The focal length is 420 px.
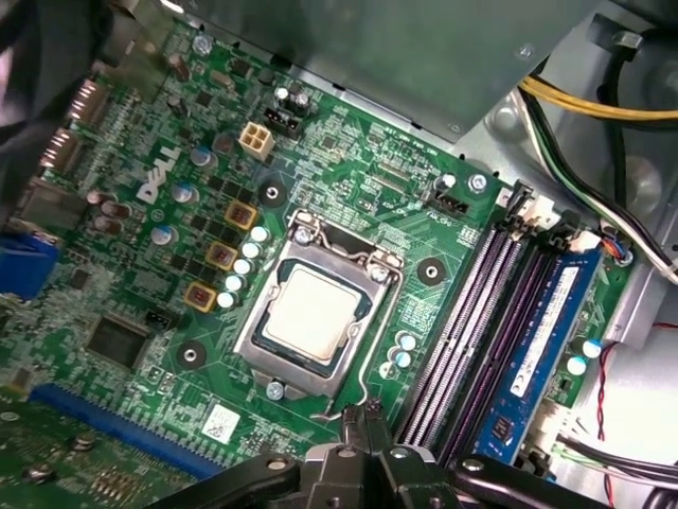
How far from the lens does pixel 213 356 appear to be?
0.566ft

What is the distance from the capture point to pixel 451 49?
0.131m

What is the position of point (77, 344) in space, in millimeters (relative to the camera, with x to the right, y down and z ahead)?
(-107, 34, 170)

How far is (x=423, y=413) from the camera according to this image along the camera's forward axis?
0.171 metres

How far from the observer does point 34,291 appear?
0.550 ft

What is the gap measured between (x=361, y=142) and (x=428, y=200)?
38 millimetres

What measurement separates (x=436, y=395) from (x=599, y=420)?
69 millimetres

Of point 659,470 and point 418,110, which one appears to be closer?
point 659,470

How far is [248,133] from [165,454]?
13.0 centimetres

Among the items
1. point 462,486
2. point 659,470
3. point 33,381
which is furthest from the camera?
point 33,381

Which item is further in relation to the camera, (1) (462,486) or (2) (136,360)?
(2) (136,360)

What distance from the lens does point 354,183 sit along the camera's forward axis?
0.180 metres

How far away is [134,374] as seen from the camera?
17.0 cm

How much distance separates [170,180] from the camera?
176 mm

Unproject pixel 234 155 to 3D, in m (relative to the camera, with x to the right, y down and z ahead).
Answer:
(-0.044, -0.044, 0.177)

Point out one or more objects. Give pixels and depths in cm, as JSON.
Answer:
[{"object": "motherboard", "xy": [139, 371], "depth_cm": 17.1}]

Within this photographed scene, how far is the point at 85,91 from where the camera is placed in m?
0.170

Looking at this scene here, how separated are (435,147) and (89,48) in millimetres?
131
